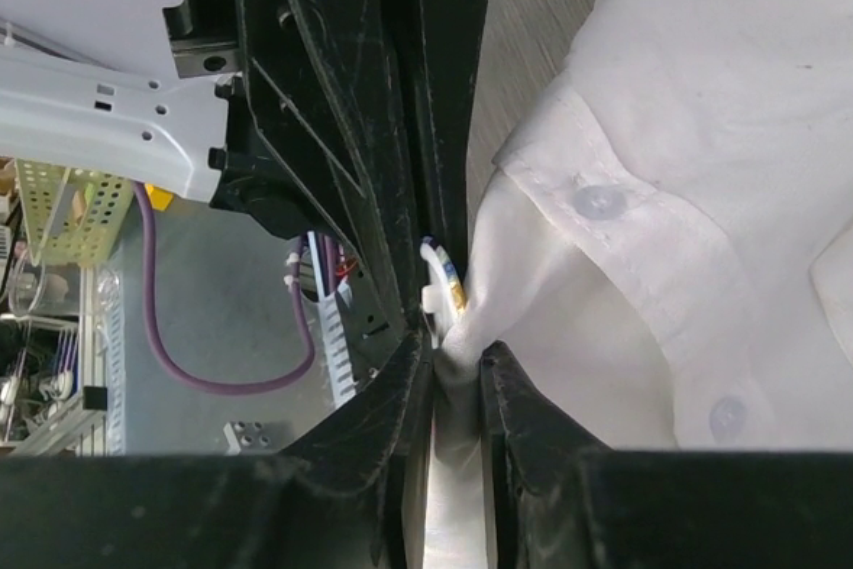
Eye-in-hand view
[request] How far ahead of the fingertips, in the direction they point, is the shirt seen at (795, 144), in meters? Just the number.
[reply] 0.115
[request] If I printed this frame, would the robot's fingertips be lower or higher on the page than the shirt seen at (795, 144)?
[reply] lower
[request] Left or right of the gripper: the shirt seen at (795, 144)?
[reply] right
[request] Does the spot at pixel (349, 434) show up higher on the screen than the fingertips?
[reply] no
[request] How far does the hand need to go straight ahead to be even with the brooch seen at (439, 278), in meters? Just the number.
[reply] 0.008
